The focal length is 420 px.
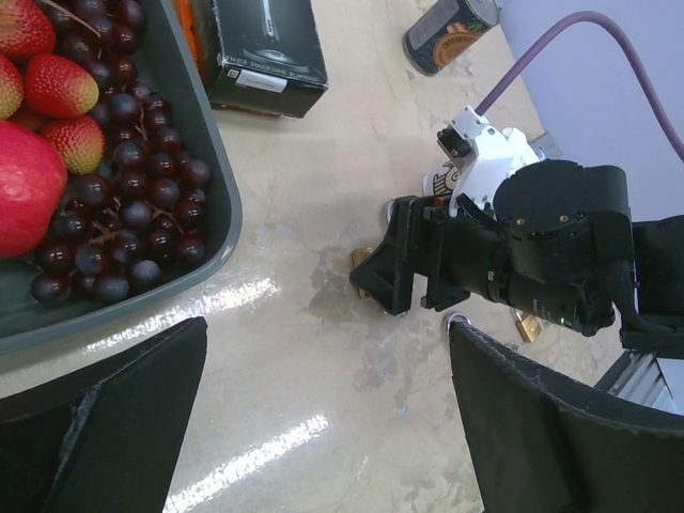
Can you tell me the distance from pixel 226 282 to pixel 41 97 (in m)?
0.172

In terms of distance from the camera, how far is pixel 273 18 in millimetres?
350

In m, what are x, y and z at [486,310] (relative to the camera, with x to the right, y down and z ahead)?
(0.177, 0.065, 0.533)

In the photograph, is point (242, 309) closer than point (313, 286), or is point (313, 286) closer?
point (242, 309)

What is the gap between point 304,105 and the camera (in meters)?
0.379

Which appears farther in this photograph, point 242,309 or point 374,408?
point 374,408

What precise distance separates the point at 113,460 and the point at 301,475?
0.281 meters

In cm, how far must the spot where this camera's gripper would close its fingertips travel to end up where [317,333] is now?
23.8

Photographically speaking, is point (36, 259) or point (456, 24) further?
point (456, 24)

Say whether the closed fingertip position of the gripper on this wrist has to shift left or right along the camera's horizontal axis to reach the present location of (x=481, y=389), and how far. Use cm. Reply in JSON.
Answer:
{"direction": "right", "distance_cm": 4.4}

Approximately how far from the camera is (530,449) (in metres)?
0.083

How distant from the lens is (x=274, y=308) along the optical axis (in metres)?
0.362

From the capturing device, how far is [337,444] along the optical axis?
14.26 inches

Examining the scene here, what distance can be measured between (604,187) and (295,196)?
0.267 metres

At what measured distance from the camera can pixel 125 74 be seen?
307 mm

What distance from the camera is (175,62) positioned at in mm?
310

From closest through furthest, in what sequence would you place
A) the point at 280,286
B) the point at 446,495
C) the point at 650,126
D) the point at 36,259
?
the point at 36,259
the point at 280,286
the point at 446,495
the point at 650,126

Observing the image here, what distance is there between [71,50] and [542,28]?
0.822m

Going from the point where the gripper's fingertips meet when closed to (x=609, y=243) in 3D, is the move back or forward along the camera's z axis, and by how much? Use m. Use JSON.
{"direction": "forward", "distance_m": 0.078}

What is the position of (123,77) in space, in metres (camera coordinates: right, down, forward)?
(-0.168, -0.136, 0.307)

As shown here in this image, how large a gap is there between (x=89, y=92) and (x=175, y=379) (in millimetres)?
227

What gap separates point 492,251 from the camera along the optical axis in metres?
0.308

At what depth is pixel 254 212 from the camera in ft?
1.236

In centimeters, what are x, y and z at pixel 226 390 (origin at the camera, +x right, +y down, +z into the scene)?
(-9.5, 10.1, 32.0)

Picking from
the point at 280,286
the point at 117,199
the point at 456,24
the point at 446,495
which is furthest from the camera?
the point at 456,24

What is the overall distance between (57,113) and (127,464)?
248 millimetres

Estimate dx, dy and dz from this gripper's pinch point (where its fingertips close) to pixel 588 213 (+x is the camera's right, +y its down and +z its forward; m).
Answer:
(0.133, -0.049, 0.067)
